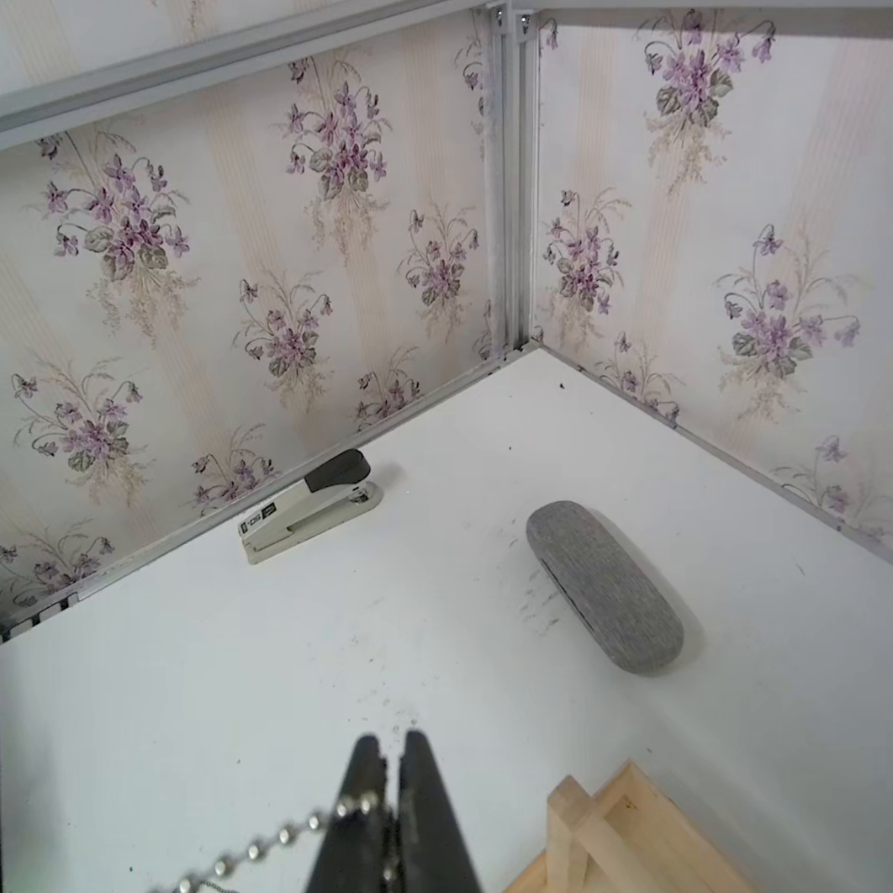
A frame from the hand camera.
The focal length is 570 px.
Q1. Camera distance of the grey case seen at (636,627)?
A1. It's about 43.5 centimetres away.

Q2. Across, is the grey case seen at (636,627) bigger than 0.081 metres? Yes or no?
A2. No

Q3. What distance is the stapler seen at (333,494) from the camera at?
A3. It's about 58.9 centimetres away.

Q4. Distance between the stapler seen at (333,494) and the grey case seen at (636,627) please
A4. 30.0 centimetres or so.

